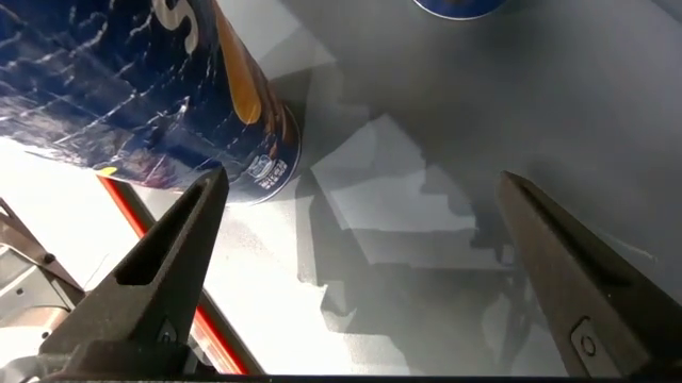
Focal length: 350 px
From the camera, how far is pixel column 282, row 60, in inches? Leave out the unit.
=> 8.6
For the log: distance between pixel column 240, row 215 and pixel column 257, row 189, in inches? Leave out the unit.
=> 1.3
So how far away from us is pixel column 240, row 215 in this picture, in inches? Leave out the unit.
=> 8.0
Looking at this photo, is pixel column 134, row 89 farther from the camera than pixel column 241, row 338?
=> nope
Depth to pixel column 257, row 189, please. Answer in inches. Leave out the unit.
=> 7.1
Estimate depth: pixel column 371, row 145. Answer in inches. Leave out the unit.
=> 8.0
